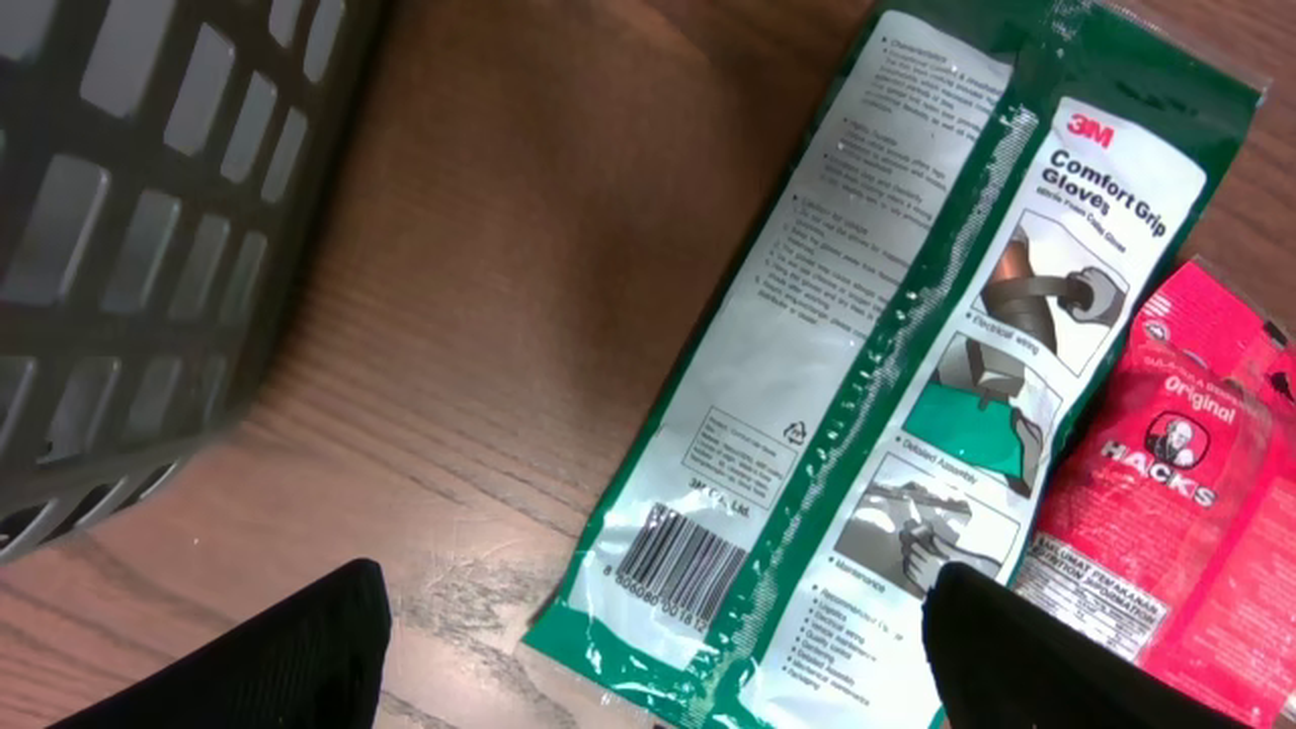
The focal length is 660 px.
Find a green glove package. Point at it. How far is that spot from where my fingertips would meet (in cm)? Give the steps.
Where the fingertips would meet: at (640, 604), depth ≈ 9.5 cm
Green glove package: at (1023, 140), depth ≈ 22.2 cm
Forward = object depth - fingertip depth = 22.2 - 9.5 = 12.7 cm
Right of the fingertips ≈ 12.9 cm
Down from the fingertips ≈ -11.2 cm
Straight-line distance = √(forward² + right² + down²) = √(12.7² + 12.9² + (-11.2)²) = 21.3 cm
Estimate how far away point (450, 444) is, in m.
0.232
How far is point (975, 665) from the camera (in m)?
0.082
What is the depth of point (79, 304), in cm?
12.9
